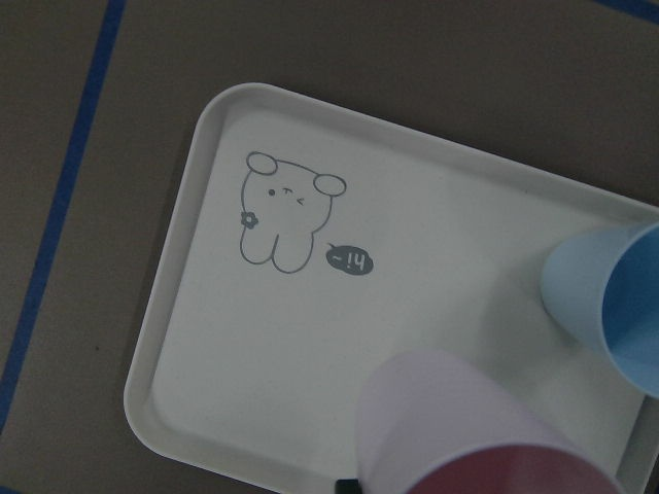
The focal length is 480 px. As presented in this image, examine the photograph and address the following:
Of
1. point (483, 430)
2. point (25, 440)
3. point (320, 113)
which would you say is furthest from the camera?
point (25, 440)

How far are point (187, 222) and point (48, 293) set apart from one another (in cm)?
9.7

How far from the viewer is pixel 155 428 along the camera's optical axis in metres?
0.290

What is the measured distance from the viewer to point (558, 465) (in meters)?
0.158

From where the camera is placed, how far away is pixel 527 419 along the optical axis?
15.2cm

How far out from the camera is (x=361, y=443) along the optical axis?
0.167 meters

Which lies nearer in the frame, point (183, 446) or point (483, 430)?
point (483, 430)

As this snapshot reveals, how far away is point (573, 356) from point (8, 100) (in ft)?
1.208

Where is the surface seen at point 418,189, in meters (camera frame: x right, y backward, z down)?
(0.052, -0.281, -0.035)

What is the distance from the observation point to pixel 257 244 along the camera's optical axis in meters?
0.284

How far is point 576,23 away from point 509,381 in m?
0.212

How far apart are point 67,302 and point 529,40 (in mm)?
313

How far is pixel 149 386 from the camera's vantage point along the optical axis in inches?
11.42

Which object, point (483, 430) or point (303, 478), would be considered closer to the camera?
point (483, 430)

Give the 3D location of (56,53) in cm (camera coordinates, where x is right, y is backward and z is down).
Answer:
(-16.0, -27.9, -11.5)

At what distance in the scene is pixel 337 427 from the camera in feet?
0.953

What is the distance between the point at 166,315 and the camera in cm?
28.7

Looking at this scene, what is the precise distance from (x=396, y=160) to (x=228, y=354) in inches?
6.04

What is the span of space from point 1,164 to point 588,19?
354 millimetres

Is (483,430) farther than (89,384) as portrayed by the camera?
No

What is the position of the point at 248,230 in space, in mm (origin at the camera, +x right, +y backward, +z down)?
(-48, -284, -12)

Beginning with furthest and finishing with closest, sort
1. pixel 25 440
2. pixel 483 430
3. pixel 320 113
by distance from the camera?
1. pixel 25 440
2. pixel 320 113
3. pixel 483 430

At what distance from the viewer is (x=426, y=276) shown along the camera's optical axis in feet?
0.932
